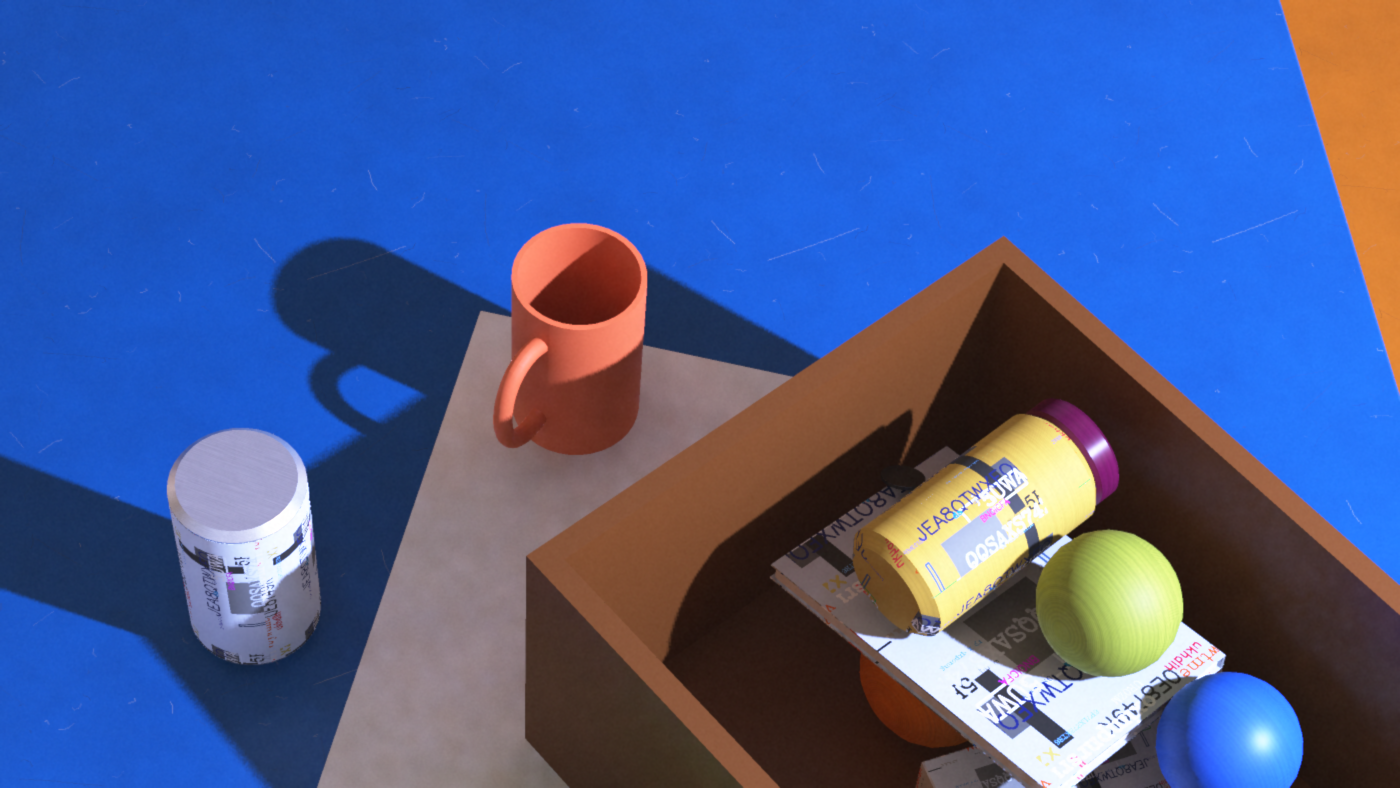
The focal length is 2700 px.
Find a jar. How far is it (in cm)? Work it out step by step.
Location: (984, 516)
Endpoints: (872, 601), (1098, 428)
Size in the image = √((1098 − 872)² + (601 − 428)²) = 285 px
True size ≈ 13.5 cm
Depth = focal length × true size ÷ size in the image = 2700 × 13.5 ÷ 285 = 127.9 cm
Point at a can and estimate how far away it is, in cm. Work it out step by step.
Location: (245, 545)
Endpoints: (179, 559), (312, 533)
Size in the image = √((312 − 179)² + (559 − 533)²) = 136 px
True size ≈ 6.5 cm
Depth = focal length × true size ÷ size in the image = 2700 × 6.5 ÷ 136 = 129.0 cm
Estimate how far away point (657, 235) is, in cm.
153.9
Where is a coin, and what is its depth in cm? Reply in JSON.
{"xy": [902, 477], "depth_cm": 134.6}
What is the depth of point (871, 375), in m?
1.30
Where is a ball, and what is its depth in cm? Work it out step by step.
Location: (1229, 735)
Endpoints: (1157, 730), (1300, 730)
Size in the image = 1300 − 1157 = 143 px
True size ≈ 6.4 cm
Depth = focal length × true size ÷ size in the image = 2700 × 6.4 ÷ 143 = 120.8 cm
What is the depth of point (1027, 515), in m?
1.26
